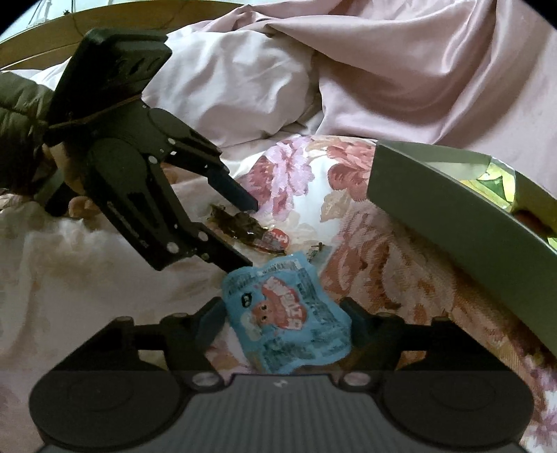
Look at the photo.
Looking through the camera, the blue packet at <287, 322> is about 12.3 cm away.
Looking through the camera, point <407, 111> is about 31.1 cm away.
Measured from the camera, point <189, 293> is 16.2 cm away.
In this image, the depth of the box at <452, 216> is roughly 9.8 cm.
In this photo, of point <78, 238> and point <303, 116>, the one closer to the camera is point <78, 238>.
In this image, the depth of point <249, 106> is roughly 29.7 cm.
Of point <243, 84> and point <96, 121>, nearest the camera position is point <96, 121>.
